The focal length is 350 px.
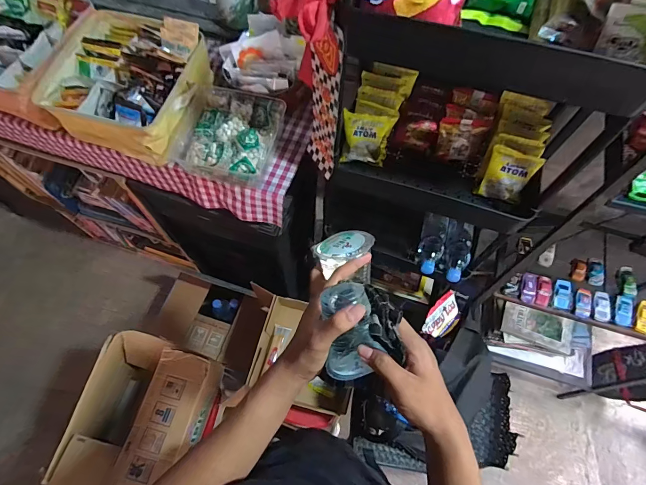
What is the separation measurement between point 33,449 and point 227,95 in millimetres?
1595

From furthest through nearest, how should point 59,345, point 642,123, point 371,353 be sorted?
point 59,345, point 642,123, point 371,353

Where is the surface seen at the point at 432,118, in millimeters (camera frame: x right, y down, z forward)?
(228, -257, 765)

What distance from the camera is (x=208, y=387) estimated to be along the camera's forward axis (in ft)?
2.73

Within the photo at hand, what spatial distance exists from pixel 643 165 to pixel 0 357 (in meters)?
2.19

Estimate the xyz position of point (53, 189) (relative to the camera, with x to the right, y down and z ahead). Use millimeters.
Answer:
(-921, -175, 1188)

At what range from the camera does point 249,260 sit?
1224mm

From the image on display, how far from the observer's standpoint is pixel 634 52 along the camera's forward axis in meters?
0.43

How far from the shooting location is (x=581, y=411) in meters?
1.39

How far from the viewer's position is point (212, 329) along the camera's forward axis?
121.9 centimetres

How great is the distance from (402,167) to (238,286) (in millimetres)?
761

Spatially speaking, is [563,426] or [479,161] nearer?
[479,161]

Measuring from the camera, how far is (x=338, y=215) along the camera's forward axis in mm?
1022

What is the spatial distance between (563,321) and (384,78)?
41.20 inches

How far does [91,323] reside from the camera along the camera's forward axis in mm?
1605

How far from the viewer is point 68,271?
1.70 meters

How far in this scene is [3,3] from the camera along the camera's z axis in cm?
83.3

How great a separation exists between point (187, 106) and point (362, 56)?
0.41 meters

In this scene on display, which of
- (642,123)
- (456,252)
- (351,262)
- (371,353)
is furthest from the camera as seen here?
(456,252)

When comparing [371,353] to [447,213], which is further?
[447,213]

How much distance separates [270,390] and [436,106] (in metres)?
0.68

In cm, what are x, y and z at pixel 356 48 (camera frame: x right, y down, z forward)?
(7.5, -43.3, 82.7)

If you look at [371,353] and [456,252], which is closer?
[371,353]
